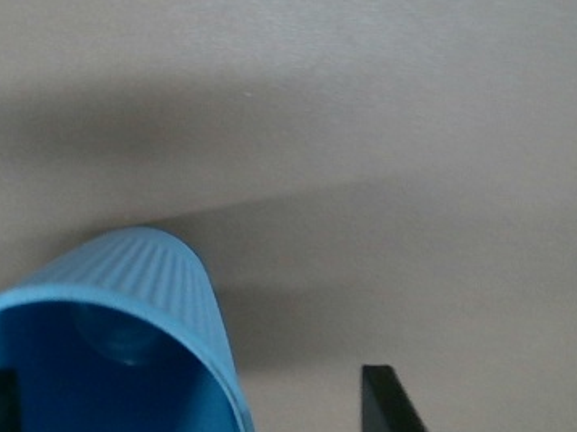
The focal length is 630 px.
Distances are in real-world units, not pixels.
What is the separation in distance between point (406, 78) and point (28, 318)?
0.156 meters

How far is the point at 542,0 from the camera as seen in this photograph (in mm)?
227

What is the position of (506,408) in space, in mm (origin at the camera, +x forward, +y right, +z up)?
(263, 86, -75)

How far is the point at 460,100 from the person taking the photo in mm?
232

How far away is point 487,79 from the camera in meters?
0.231

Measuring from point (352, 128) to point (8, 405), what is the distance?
14.6cm

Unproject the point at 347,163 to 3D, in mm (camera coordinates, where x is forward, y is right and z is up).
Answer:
(234, 21, 20)

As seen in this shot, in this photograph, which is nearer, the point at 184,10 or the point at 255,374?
the point at 184,10

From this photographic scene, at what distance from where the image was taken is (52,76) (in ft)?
0.712

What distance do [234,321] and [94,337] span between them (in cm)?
5.4

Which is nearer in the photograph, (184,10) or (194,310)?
(194,310)

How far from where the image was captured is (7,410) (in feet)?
0.466

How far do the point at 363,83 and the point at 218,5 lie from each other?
60 millimetres

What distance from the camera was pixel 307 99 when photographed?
0.227 metres

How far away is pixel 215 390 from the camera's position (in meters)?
0.204

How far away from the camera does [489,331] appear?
0.835 feet

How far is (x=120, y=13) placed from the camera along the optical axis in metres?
0.214

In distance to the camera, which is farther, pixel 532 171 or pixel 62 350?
pixel 532 171

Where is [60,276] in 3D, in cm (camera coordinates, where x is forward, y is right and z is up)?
(15.0, -5.6, -1.5)

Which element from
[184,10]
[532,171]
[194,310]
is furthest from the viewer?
[532,171]

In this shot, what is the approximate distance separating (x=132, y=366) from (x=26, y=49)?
0.411 feet

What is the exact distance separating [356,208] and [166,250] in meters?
0.075

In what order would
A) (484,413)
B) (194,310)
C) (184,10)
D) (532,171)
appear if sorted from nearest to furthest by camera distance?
(194,310) → (184,10) → (532,171) → (484,413)
